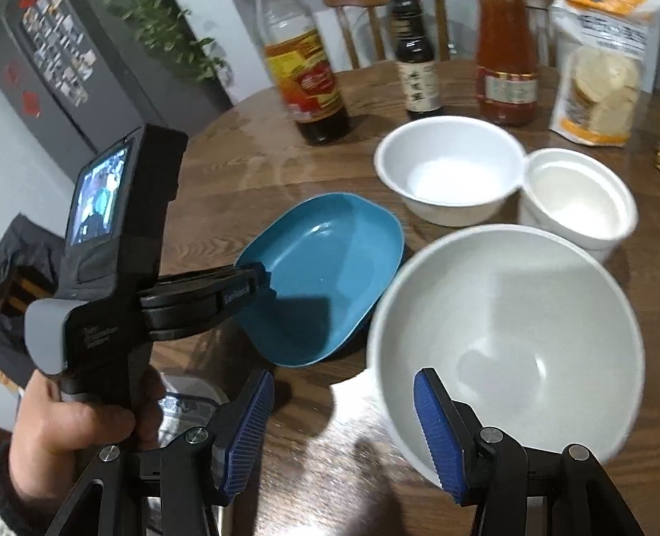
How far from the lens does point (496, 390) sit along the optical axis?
0.157 metres

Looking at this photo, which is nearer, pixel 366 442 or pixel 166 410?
pixel 366 442

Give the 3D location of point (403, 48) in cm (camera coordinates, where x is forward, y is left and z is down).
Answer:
(26.2, -7.2, -23.1)

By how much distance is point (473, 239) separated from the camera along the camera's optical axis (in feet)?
0.524

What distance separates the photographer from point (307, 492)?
0.515 feet

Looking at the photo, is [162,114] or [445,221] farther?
[162,114]

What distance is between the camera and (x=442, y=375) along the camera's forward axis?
164mm

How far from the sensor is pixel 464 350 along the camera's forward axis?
0.170 meters

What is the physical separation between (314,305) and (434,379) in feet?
0.440

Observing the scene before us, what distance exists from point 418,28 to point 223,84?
1275 millimetres

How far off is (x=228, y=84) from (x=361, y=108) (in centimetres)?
114.7

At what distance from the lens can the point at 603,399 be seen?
0.336 feet

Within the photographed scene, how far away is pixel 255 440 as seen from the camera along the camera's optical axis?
8.7cm

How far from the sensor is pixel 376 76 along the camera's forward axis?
44.9cm

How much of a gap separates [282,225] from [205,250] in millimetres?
108

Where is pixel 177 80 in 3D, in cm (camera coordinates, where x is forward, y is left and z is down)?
(99.9, 62.2, -77.3)

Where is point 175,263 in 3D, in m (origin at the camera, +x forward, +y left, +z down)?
(0.319, 0.172, -0.007)

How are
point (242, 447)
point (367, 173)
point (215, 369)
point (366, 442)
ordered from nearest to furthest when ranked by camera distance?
1. point (242, 447)
2. point (366, 442)
3. point (215, 369)
4. point (367, 173)

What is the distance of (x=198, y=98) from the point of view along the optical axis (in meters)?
1.136

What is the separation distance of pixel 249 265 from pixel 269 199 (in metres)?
0.156

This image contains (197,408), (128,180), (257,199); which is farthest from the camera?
(257,199)

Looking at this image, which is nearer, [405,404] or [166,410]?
[405,404]

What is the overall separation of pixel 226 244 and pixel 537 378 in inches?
11.50
